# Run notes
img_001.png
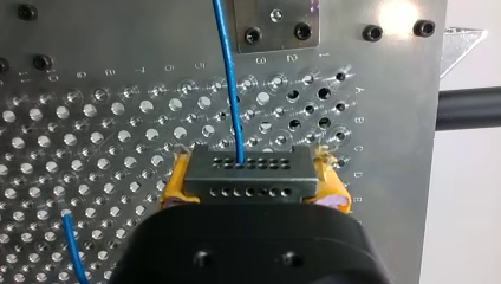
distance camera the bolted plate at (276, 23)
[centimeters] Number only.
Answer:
21
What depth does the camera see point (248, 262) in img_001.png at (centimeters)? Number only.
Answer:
7
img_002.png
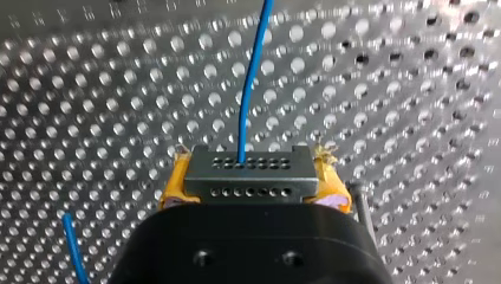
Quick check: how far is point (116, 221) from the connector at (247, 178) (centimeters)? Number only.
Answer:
24
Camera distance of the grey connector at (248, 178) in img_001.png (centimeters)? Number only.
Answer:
11
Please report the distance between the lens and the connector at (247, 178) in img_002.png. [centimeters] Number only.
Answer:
11
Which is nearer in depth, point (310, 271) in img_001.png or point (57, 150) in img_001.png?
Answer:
point (310, 271) in img_001.png
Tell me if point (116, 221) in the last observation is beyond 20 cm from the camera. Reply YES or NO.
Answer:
YES
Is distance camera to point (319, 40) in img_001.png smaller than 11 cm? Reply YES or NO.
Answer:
NO
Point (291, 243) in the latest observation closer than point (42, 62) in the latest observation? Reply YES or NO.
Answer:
YES
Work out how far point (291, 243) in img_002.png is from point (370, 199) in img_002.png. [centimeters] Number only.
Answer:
21
